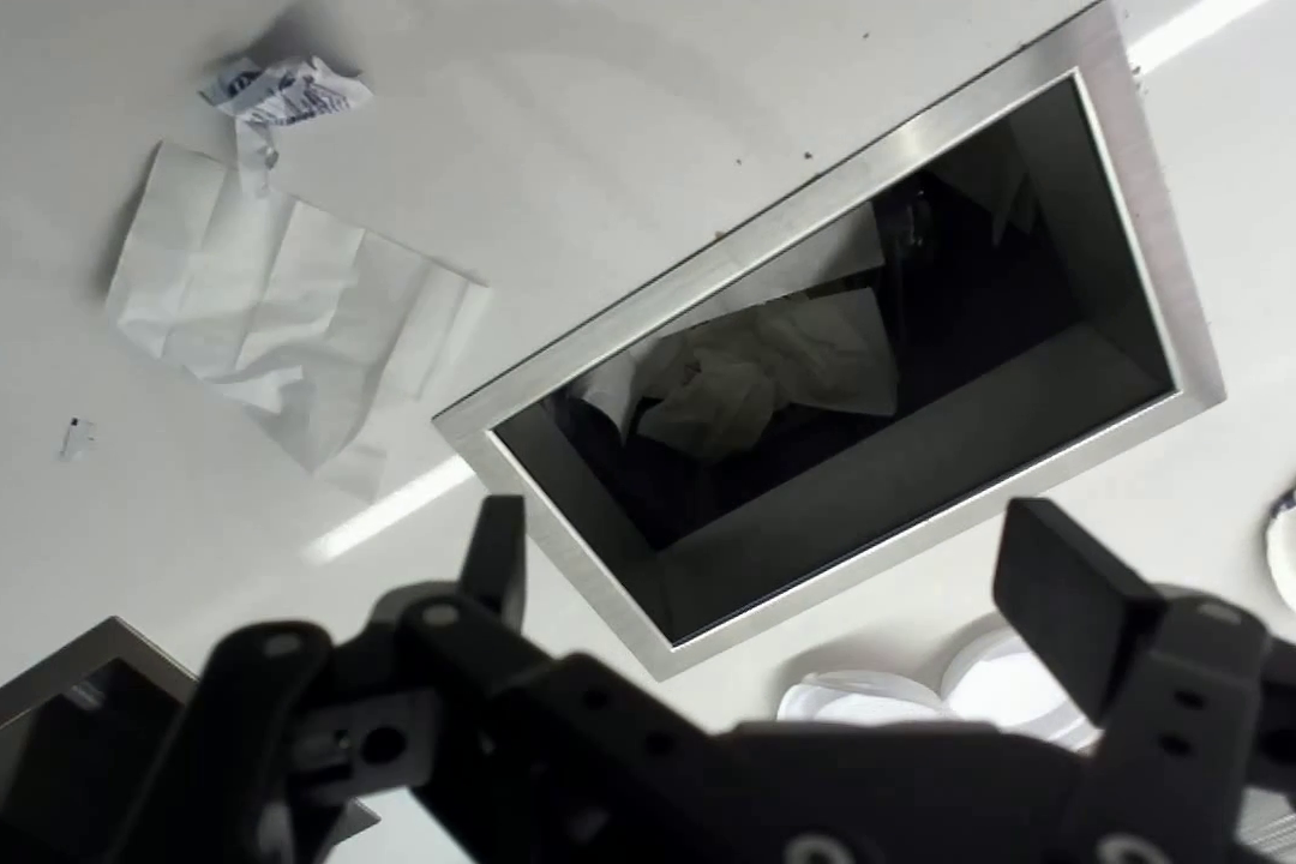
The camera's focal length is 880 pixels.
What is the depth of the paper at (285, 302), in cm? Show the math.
True size ~ 8.2 cm
Opposite edges: (238, 401), (329, 213)
Size in the image = sqrt((329 - 238)**2 + (401 - 213)**2) = 209 px
Distance = focal length * true size / size in the image = 880 * 8.2 / 209 = 34.5 cm
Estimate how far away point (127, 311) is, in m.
0.32
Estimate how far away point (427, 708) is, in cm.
11.3
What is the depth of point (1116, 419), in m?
0.39
